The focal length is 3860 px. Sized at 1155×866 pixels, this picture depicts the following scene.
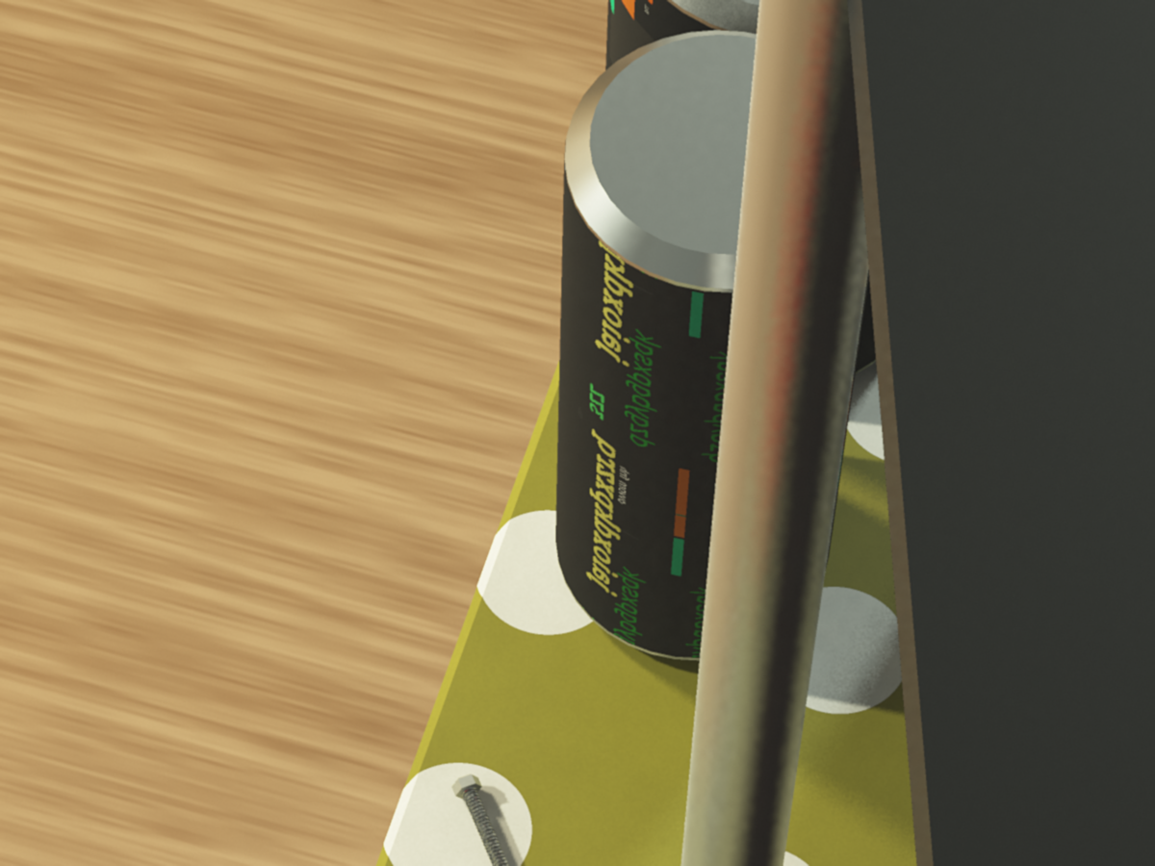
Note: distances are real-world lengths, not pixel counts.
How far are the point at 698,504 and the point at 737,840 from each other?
7.3 cm

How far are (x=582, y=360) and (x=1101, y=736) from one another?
29.5cm

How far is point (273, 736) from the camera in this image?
4.740 feet

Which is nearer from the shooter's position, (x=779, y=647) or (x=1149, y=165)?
(x=1149, y=165)

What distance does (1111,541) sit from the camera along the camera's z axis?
1.287 ft

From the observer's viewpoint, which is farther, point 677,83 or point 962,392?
point 677,83

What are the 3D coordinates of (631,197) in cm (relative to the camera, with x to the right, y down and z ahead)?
(0.9, -3.8, 63.1)

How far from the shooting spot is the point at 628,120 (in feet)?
2.10

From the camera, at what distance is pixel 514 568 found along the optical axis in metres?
0.75

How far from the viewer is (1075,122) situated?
0.42m

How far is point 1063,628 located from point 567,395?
1.004 ft

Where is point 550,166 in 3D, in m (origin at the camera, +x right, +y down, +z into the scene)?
(-0.011, -0.109, 1.586)

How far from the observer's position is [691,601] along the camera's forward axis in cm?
71.4

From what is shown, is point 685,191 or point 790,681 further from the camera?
point 685,191

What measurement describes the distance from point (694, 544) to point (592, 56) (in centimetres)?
93.7

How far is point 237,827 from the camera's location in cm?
142.4

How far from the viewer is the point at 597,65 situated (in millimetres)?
1614
